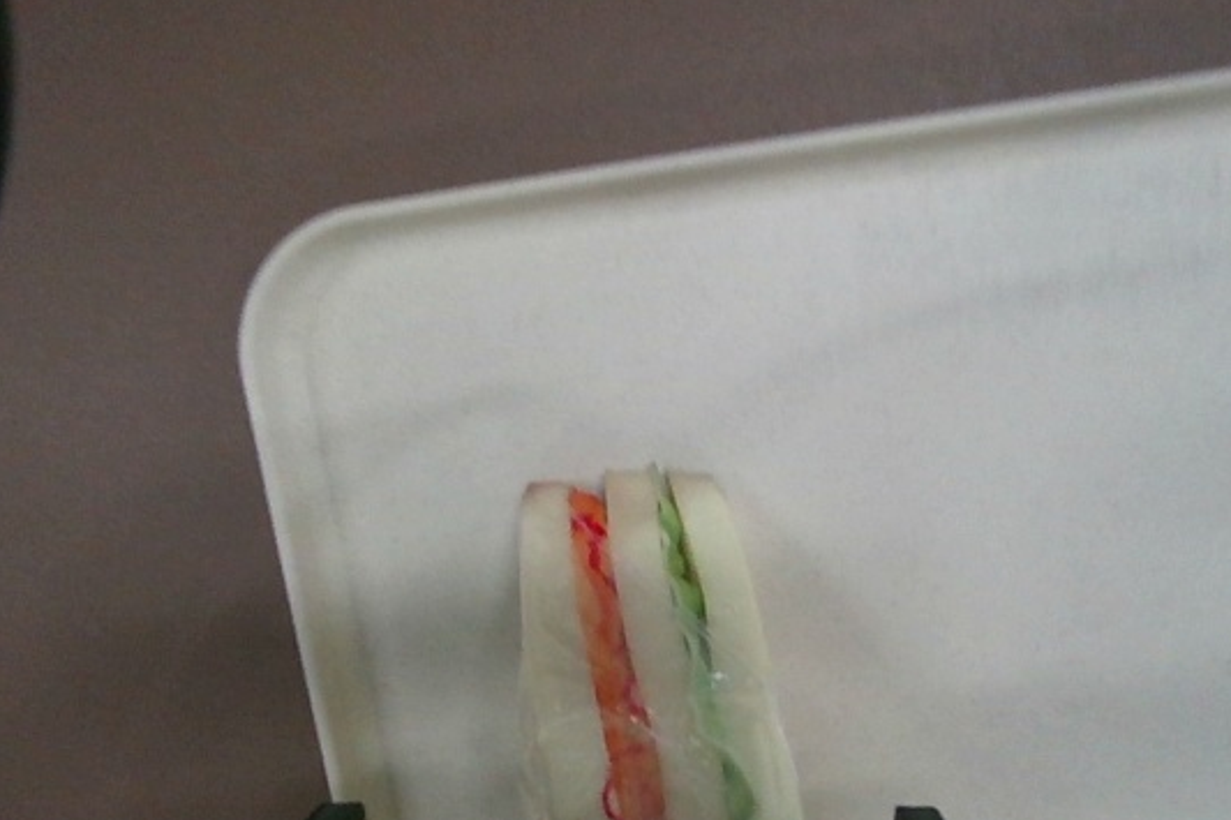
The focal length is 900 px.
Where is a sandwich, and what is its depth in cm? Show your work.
Location: (664, 774)
Opposite edges: (534, 790), (792, 766)
Size in pixels = √((792 - 534)² + (790 - 766)²) = 259 px
Real size ≈ 5.0 cm
Distance = focal length × real size / size in pixels = 900 × 5.0 / 259 = 17.4 cm
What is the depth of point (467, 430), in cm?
21.6
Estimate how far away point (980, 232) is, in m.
0.21
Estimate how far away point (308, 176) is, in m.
0.21
